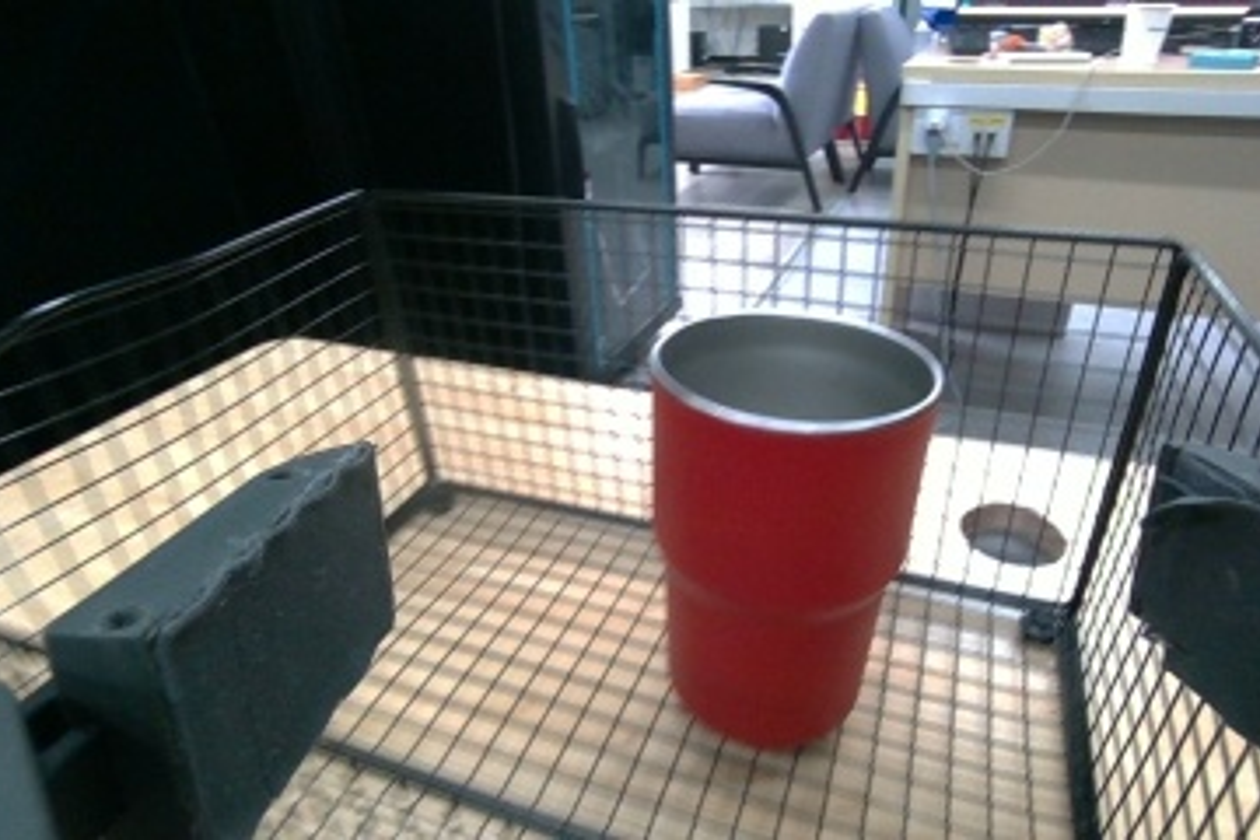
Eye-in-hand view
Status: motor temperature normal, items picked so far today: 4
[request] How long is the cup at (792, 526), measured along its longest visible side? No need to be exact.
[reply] 0.14 metres
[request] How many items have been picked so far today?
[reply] 4 items
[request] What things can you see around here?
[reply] I can see a red cup in a black wire mesh basket, a light wooden surface, grey chairs and some plugged-in cables.
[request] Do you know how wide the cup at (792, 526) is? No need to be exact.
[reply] 0.08 metres
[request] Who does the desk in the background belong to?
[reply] I can't tell who owns the desk from this photo.
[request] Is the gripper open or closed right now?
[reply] It's open.
